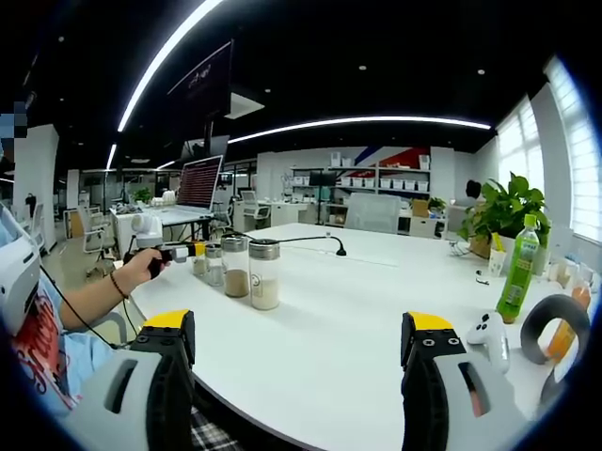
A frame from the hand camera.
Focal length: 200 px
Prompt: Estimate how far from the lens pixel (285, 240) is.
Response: I'd estimate 91.3 cm.

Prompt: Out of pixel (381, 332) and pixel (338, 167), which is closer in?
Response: Pixel (381, 332) is in front.

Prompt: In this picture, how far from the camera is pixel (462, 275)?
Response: 45.5 cm.

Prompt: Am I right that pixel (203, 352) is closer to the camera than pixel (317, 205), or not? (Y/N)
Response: Y.

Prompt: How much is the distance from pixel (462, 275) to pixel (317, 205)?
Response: Just about 429.7 cm.

